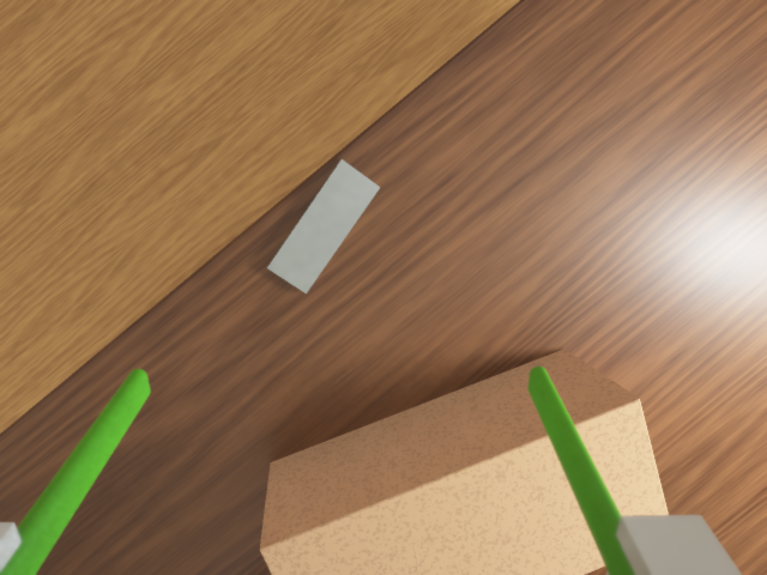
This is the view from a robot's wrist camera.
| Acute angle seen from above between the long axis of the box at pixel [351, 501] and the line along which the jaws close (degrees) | 19 degrees |
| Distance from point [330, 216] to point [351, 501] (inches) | 7.7 inches |
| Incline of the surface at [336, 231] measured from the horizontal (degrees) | 0 degrees |
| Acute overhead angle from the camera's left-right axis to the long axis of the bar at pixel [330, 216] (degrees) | 54 degrees |
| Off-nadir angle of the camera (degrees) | 14 degrees |
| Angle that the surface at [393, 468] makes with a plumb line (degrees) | 0 degrees |
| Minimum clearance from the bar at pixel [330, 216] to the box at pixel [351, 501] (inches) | 4.8 inches |
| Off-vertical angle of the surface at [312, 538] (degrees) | 89 degrees |
